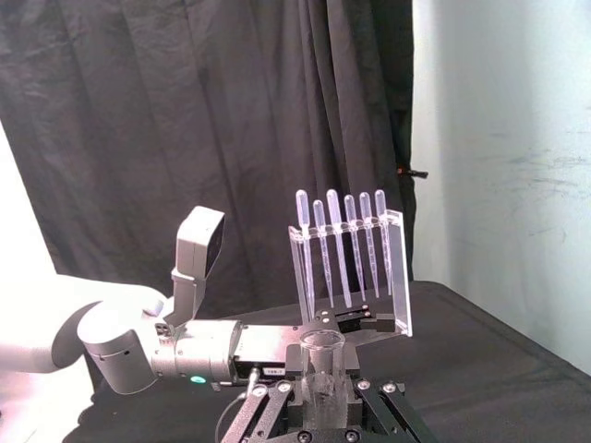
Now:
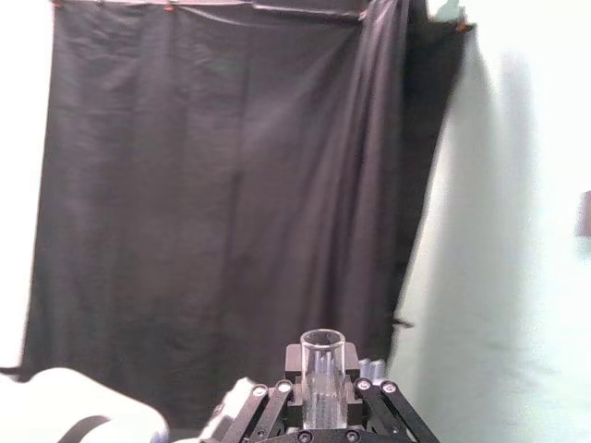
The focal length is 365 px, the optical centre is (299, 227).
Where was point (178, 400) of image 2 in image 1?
hidden
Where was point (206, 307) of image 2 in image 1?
hidden
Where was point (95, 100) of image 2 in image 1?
[23, 36]
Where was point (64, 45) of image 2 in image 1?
out of view
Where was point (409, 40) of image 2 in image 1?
out of view
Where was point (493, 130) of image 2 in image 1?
out of view
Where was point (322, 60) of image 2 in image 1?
out of view
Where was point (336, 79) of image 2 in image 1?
out of view
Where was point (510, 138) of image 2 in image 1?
out of view
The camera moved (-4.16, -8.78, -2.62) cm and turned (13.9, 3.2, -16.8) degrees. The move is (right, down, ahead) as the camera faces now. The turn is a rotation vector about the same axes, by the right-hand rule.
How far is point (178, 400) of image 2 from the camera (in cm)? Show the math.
Match in image 1: hidden, so can't triangulate
Depth by eye: about 106.1 cm
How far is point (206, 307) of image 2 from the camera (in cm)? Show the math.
Match in image 1: hidden, so can't triangulate
Depth by eye: about 106.3 cm
